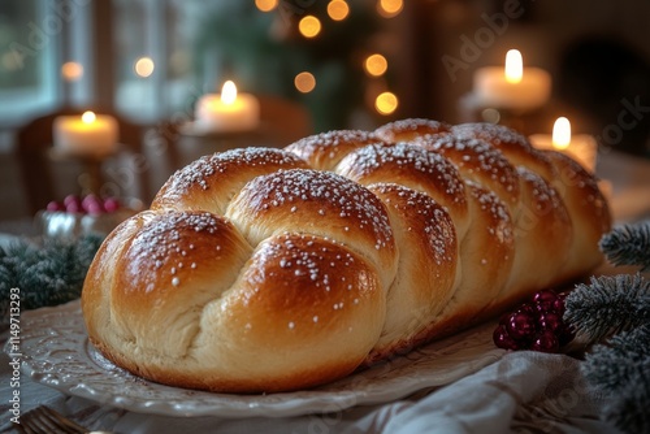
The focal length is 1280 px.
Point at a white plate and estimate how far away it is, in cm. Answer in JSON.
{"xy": [134, 394], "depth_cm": 61.3}
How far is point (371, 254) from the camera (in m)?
0.656
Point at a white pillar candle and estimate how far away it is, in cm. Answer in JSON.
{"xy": [512, 85], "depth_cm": 128.1}
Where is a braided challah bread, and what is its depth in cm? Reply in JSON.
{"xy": [336, 252], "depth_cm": 63.9}
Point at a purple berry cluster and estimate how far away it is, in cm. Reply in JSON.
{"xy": [534, 325], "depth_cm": 68.4}
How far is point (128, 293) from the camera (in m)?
0.638
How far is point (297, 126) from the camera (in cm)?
188.7
